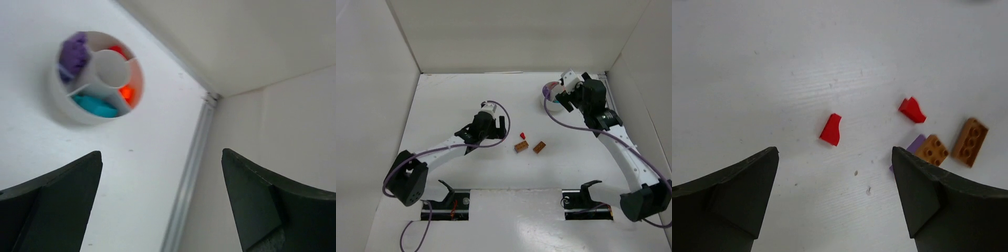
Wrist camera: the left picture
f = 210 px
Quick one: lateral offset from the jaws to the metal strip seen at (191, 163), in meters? 0.069 m to the right
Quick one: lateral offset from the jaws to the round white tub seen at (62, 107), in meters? 0.171 m to the left
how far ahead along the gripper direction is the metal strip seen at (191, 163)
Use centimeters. 21.2 cm
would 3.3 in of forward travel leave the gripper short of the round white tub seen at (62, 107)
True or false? true
